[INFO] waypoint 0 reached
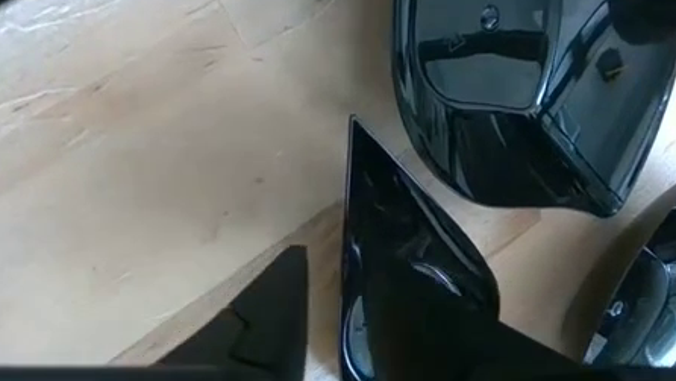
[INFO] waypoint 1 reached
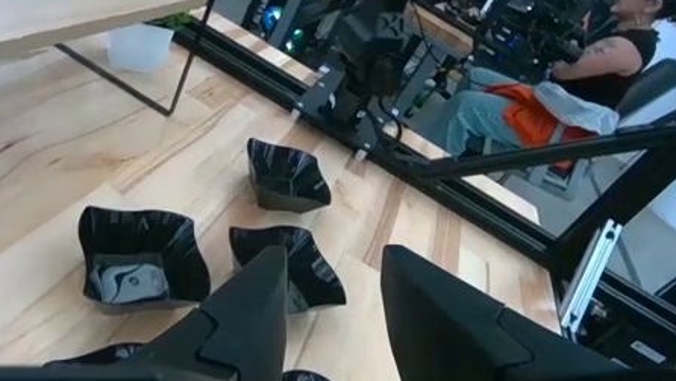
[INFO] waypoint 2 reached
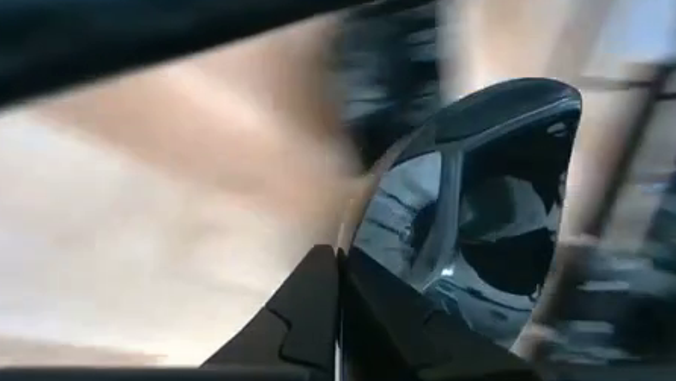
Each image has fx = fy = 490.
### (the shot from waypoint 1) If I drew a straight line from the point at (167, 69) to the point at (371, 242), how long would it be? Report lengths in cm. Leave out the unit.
35.3

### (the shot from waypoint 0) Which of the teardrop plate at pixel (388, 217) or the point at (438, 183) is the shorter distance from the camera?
teardrop plate at pixel (388, 217)

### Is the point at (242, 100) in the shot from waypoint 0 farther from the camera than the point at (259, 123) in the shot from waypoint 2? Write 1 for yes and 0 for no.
0

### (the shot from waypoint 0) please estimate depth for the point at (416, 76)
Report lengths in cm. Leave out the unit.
11.0

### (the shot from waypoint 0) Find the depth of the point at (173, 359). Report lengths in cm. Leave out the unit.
5.9

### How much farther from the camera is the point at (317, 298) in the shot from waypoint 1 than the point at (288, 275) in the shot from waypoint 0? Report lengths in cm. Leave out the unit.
33.3

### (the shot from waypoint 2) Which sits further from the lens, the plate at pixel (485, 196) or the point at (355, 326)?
plate at pixel (485, 196)

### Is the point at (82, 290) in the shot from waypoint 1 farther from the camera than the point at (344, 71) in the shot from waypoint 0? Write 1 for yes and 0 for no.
1

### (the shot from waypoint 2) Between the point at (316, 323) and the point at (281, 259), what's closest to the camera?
point at (316, 323)

